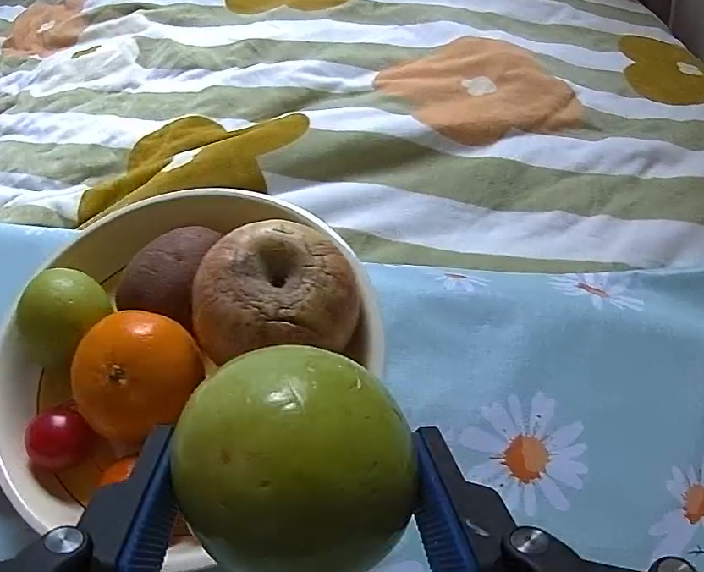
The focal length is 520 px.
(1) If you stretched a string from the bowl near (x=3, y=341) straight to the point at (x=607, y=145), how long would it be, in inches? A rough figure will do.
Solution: About 26 in
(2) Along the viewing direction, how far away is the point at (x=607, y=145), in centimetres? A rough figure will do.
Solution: About 60 cm
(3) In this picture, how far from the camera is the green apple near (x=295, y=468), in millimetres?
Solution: About 85 mm
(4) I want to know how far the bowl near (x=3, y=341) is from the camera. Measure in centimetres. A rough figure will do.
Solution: About 23 cm
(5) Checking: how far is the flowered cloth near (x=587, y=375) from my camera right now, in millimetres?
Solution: About 244 mm
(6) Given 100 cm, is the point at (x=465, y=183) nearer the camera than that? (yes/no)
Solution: Yes
